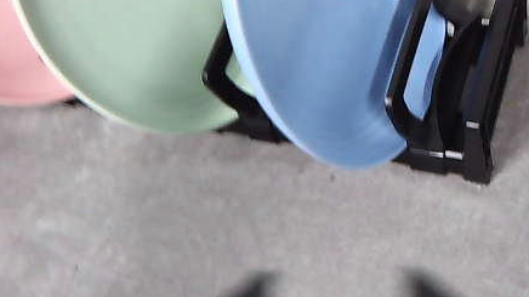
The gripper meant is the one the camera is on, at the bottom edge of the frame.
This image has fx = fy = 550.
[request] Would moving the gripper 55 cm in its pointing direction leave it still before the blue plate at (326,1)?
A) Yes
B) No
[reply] B
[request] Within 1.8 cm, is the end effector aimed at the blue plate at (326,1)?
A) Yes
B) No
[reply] B
